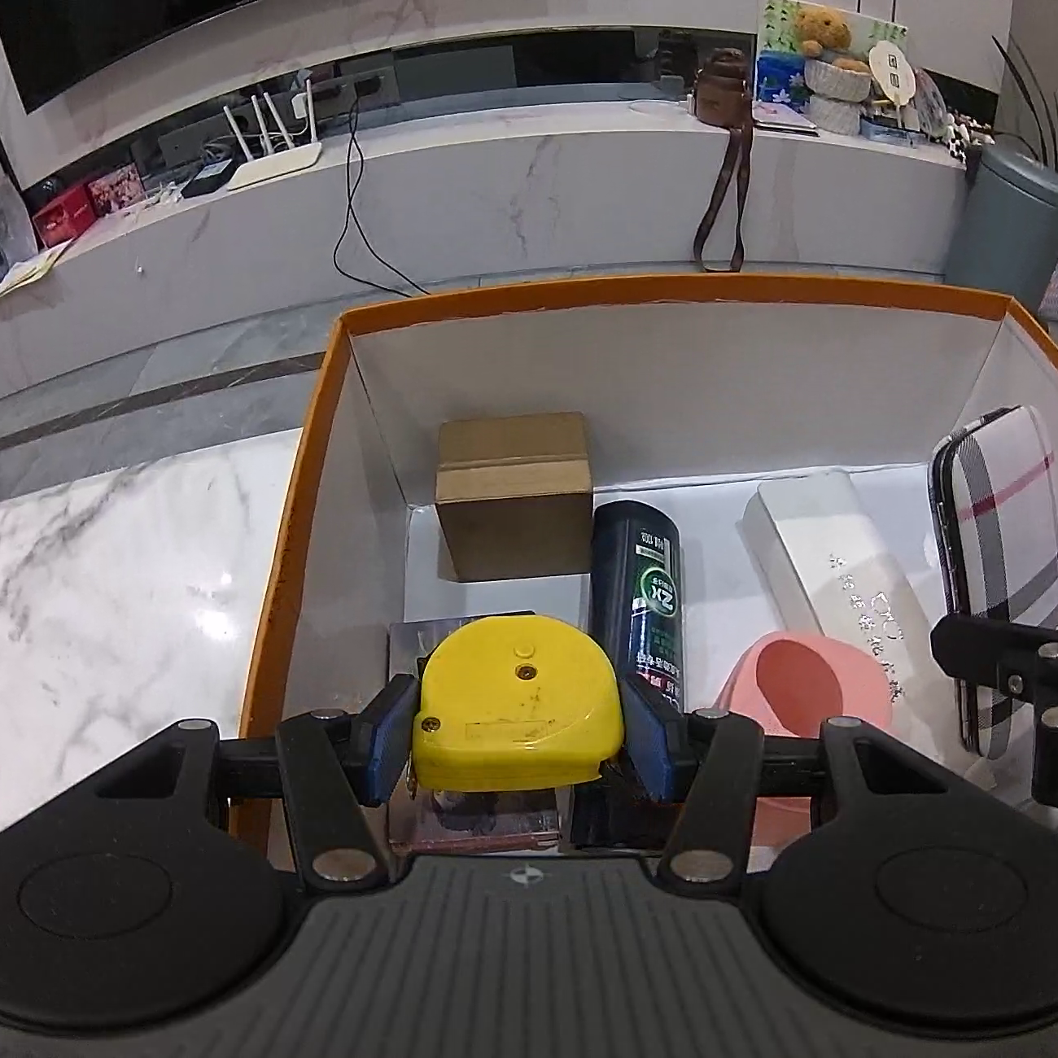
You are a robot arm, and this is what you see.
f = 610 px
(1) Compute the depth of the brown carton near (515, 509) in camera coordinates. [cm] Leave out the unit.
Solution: 22
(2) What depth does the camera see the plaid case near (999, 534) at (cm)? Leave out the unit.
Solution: 13
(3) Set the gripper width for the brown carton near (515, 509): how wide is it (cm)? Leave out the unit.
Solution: 6
